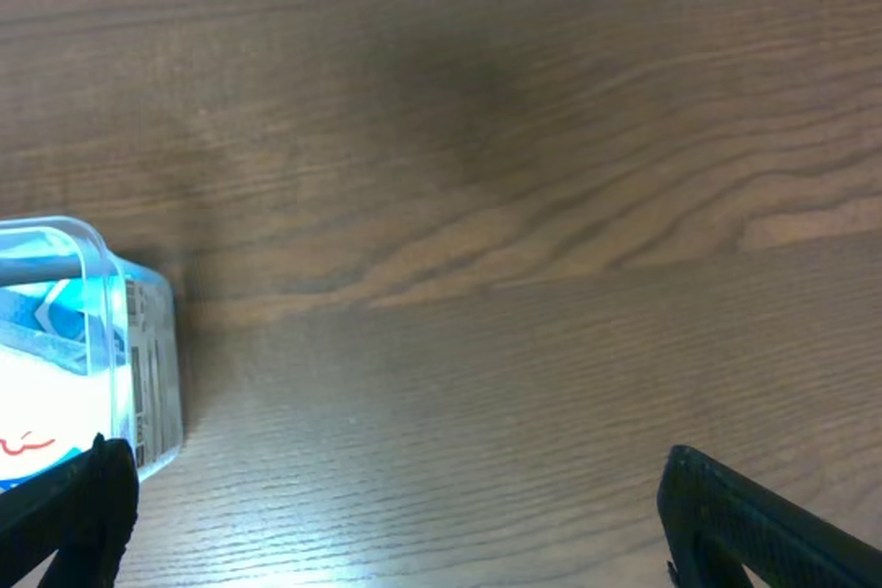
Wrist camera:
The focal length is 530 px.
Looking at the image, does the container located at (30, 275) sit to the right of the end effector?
No.

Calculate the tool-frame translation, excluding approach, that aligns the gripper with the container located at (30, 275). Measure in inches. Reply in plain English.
The sideways and vertical offset from the gripper's axis to the container located at (30, 275) is 7.6 inches left and 1.4 inches down.

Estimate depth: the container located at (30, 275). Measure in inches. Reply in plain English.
The estimated depth of the container located at (30, 275) from the camera is 10.8 inches.

